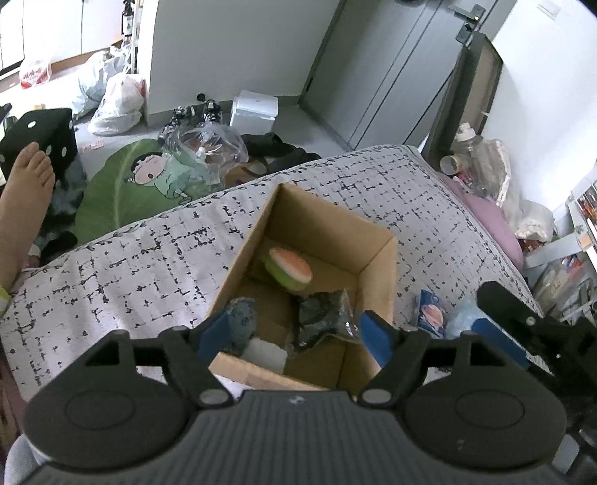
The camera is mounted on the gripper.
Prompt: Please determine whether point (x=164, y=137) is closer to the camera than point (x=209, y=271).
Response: Nope

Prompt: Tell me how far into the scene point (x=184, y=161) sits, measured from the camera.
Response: 0.943 meters

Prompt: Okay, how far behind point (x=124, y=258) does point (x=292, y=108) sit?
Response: 1.194 meters

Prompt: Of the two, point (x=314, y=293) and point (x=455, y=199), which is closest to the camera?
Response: Point (x=314, y=293)

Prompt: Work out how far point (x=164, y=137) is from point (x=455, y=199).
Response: 1.004 meters

